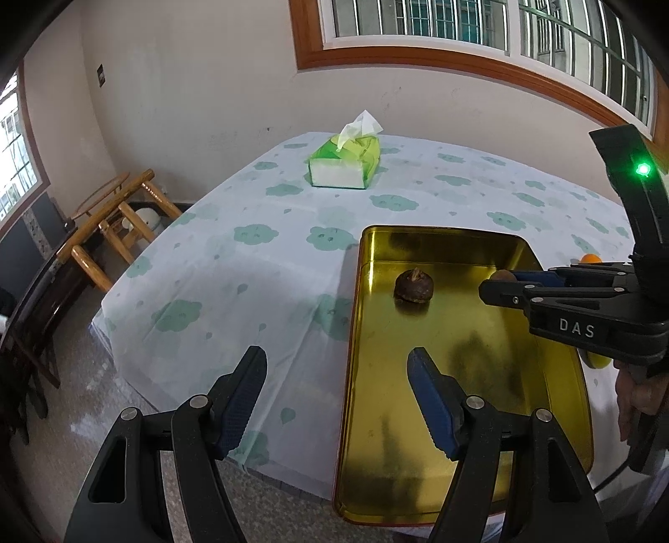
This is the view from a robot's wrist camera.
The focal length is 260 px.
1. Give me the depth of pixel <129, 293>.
About 27.3cm.
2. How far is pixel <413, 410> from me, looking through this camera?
16.7cm from the camera.
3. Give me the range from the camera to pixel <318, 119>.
Maybe 82.8cm.
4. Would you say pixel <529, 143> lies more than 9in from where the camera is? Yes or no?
yes
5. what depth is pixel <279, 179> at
It's about 44.6cm away.
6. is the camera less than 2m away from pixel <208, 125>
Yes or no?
yes
